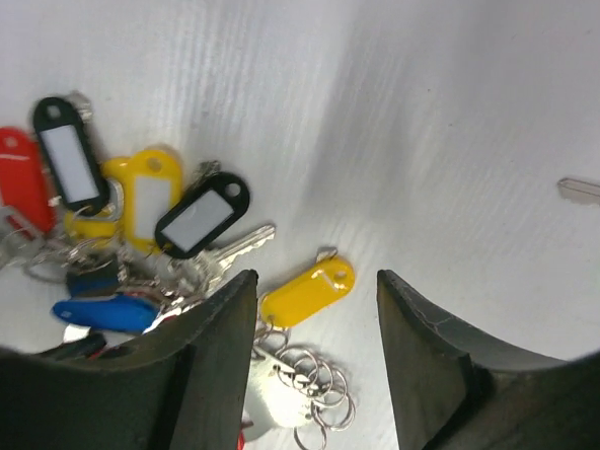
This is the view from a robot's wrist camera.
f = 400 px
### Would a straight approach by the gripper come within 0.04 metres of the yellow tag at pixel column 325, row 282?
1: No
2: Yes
2

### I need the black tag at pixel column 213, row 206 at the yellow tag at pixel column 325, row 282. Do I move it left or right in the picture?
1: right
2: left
1

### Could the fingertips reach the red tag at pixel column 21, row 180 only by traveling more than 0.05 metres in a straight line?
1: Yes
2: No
1

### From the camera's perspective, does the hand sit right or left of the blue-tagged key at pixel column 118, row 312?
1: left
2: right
2

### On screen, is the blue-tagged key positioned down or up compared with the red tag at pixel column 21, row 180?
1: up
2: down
2

